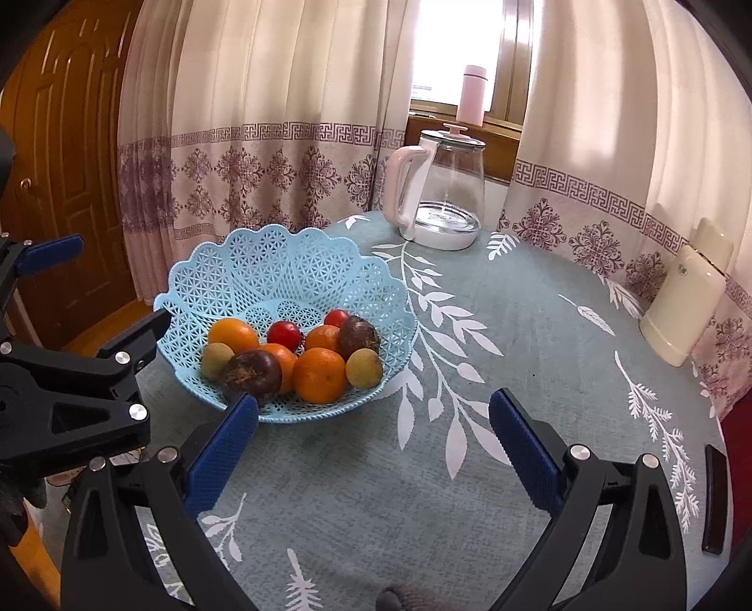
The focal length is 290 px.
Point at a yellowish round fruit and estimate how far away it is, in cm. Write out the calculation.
Location: (364, 370)
Opposite edges: (346, 374), (381, 363)
Size in the image = √((381 − 346)² + (374 − 363)²) = 37 px
Physical size ≈ 2.5 cm
Depth = focal length × physical size / size in the image = 290 × 2.5 / 37 = 19.6 cm
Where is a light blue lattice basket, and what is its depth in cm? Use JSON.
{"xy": [270, 274], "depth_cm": 29.3}
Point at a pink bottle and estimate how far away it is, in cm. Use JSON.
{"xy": [473, 83], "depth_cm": 48.2}
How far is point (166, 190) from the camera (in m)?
0.995
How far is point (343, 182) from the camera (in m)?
0.664
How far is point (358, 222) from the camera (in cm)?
49.8
